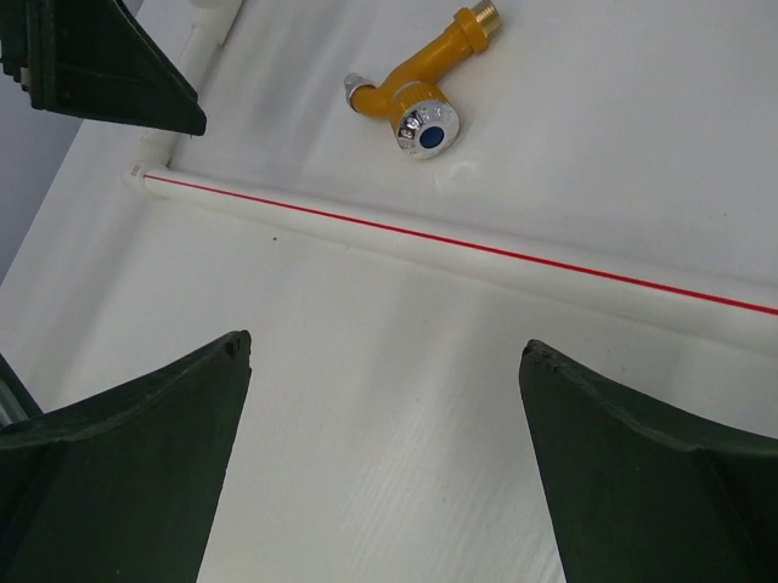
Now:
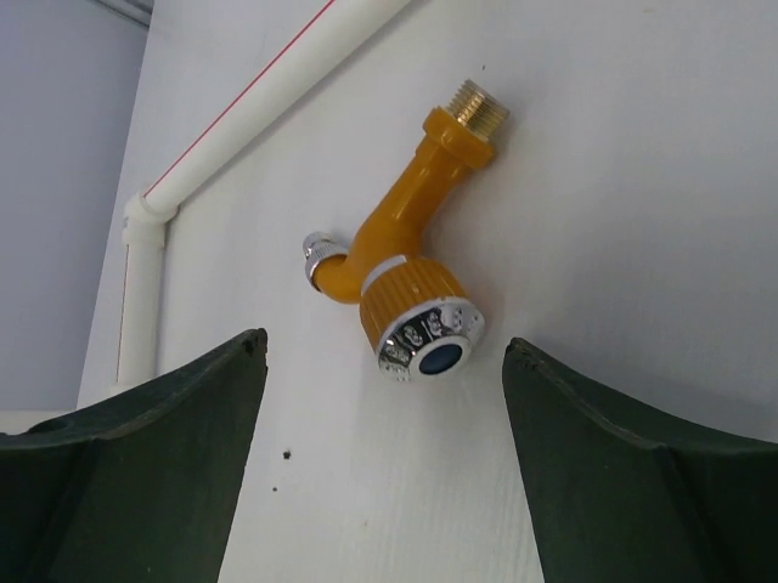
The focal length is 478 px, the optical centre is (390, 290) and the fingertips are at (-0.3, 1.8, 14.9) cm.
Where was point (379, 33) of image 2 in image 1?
out of view
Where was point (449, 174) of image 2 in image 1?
[460, 48]
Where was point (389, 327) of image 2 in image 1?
[409, 110]
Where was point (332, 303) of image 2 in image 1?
[367, 120]
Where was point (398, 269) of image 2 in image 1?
[417, 85]
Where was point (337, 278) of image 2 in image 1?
[371, 98]
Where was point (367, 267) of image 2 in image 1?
[396, 87]
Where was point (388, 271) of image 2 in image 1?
[413, 85]
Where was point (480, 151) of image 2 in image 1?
[482, 40]
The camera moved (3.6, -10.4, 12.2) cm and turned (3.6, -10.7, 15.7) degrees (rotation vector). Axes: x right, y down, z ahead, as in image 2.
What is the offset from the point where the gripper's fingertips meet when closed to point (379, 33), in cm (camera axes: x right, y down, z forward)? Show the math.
Match in image 1: out of view, so can't triangulate
Depth ≈ 24.2 cm
Right of the camera ≈ -0.6 cm
Down from the camera ≈ -13.2 cm
From the fingertips = (right, down, depth) - fingertips = (-0.6, -13.2, 24.2) - (-0.3, 1.8, 14.9) = (-0.3, -15.0, 9.3) cm
Between the fingers? no
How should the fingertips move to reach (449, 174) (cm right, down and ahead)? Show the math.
Match in image 1: (460, 48)
Lens distortion: small
Corrected for the turn = (460, 48) rotated by (-3.6, 10.7, -15.7) degrees = (484, 55)
Shift in y = 55 - 174 = -119 px
Pixels from centre = 55 - 290 = -235 px
Depth = (focal length × move down - pixels from centre × move ahead) / shift = (478 × (-10.4) - (-235) × 12.2) / (-119) = (-4971.2 - (-2867)) / (-119) = -2104.2 / (-119) = 17.7 cm
Right of the camera = (x - centre x) × depth / focal length = (449 - 390) × 17.7 / 478 = 2.2 cm
Down from the camera = (y - centre y) × depth / focal length = (174 - 290) × 17.7 / 478 = -4.3 cm
From the fingertips = (right, down, depth) - fingertips = (2.2, -4.3, 17.7) - (-0.3, 1.8, 14.9) = (2.5, -6.1, 2.8) cm
Between the fingers? no
